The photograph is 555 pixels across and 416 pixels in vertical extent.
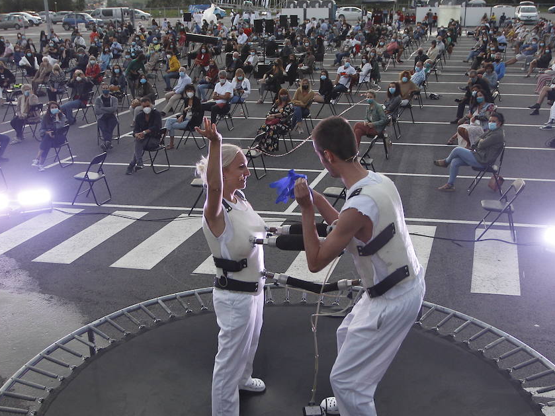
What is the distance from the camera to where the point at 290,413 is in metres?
4.73

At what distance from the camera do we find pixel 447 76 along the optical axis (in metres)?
26.3

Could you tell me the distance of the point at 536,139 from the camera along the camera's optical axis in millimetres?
15922

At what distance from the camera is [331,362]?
5483 mm

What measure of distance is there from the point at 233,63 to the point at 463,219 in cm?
1591

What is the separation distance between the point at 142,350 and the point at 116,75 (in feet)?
62.6

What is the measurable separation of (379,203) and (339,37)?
33065 millimetres

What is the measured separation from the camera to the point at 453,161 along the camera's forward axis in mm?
11548

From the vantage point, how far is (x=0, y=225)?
10.3 meters

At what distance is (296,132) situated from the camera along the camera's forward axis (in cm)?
1681

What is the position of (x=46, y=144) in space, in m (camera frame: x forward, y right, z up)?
(13.50, -5.29, 1.45)

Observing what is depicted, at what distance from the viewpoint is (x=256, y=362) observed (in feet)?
18.0

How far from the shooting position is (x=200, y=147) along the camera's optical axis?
15.6 m

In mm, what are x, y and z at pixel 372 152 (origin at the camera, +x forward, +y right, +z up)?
(14953, 2383, 1388)

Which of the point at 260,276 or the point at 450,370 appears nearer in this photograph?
the point at 260,276

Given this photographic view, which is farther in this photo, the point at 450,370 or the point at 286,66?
the point at 286,66

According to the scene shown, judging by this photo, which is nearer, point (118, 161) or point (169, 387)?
point (169, 387)

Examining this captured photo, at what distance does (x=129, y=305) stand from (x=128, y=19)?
184ft

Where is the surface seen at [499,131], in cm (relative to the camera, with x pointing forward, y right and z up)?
(1107, 410, 140)

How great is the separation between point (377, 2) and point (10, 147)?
127 feet

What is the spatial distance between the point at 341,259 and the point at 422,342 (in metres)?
2.90

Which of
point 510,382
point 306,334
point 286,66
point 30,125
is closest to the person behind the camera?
point 510,382

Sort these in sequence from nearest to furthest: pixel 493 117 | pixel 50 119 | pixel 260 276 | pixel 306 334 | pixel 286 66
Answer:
pixel 260 276
pixel 306 334
pixel 493 117
pixel 50 119
pixel 286 66
